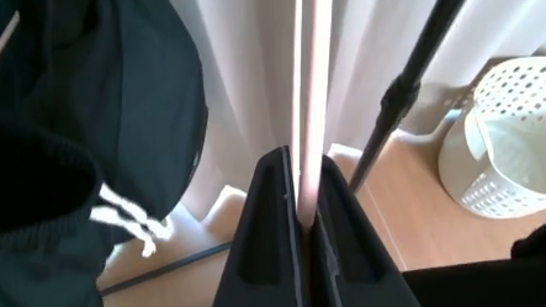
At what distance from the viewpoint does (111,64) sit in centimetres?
39.7

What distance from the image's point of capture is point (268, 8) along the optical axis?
63.3 cm

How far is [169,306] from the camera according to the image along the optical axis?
1119mm

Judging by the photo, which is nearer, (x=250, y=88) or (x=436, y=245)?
(x=250, y=88)

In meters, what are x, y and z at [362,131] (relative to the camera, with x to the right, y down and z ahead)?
(0.255, -0.063, 1.148)

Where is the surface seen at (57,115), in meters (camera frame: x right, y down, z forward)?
(-0.176, -0.031, 0.327)

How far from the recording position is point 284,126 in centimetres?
96.7

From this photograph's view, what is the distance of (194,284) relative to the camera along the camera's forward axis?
3.756 ft

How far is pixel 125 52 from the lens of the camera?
1.358ft

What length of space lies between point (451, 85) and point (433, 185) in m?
0.35

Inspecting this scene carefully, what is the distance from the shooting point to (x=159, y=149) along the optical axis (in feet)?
1.62

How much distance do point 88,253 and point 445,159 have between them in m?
1.09

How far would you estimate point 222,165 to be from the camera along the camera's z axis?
3.344ft

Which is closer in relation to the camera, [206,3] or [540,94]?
[206,3]

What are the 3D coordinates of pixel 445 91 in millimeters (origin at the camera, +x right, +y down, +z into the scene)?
(449, -160, 1061)

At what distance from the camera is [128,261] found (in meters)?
1.17

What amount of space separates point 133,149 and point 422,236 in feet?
3.21

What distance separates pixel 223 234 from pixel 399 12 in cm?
77.8

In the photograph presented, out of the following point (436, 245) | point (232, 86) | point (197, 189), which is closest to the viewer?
point (232, 86)

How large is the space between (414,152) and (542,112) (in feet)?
1.22

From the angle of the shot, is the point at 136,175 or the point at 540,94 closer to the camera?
the point at 136,175

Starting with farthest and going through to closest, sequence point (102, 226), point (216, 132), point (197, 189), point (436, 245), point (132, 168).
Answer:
point (436, 245)
point (197, 189)
point (216, 132)
point (132, 168)
point (102, 226)

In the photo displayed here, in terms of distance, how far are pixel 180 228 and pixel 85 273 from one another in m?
0.91
